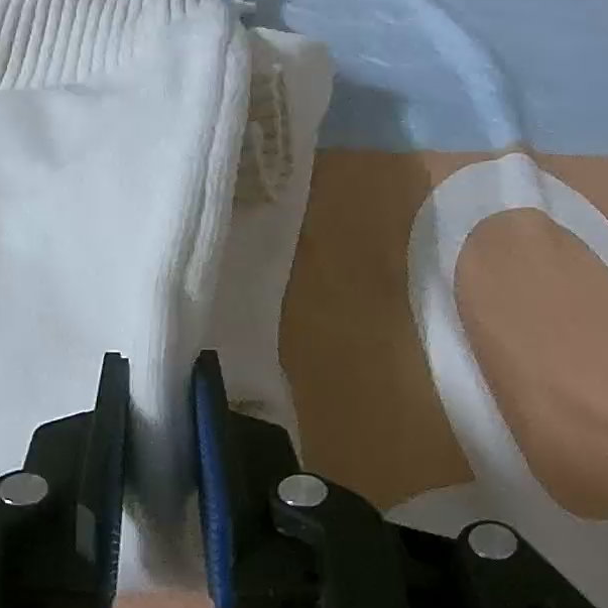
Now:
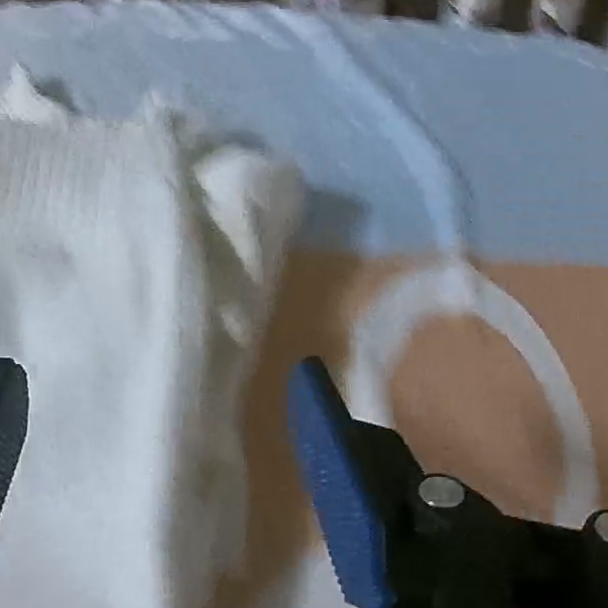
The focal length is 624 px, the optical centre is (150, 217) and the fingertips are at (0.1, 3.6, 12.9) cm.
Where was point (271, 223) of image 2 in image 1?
[302, 108]
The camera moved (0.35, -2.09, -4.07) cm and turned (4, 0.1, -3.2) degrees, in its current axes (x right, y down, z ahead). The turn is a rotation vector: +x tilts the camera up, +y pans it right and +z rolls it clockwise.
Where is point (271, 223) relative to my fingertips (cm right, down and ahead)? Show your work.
Match in image 1: (302, 108)
Lens distortion: small
Without the rotation = (302, 108) rotated by (-4, -0.1, 3.2) degrees = (304, 161)
Shift in y = 161 - 223 = -62 px
Pixels from centre = 161 - 217 = -56 px
Depth = (focal length · move down - pixels from centre · move ahead) / shift = (624 · (-2.09) - (-56) · (-4.07)) / (-62) = (-1304.16 - 227.92) / (-62) = -1532.08 / (-62) = 24.7 cm
Right of the camera = (x - centre x) · depth / focal length = (271 - 150) · 24.7 / 624 = 4.8 cm
Down from the camera = (y - centre y) · depth / focal length = (223 - 217) · 24.7 / 624 = 0.2 cm
From the fingertips = (right, down, depth) - fingertips = (4.8, 0.2, 24.7) - (0.1, 3.6, 12.9) = (4.7, -3.4, 11.8) cm
Would closing now pinch that exact spot? no
